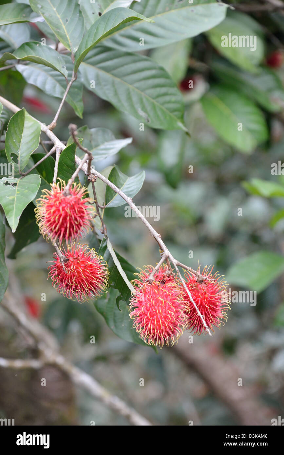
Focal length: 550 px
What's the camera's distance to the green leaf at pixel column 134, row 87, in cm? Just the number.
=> 56.4
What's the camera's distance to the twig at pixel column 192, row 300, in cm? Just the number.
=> 40.4
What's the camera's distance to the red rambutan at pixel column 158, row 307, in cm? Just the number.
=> 41.5
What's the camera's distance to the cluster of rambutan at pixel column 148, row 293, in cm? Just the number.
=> 41.9
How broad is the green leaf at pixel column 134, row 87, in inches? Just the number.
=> 2.4
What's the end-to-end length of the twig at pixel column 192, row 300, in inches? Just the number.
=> 2.4
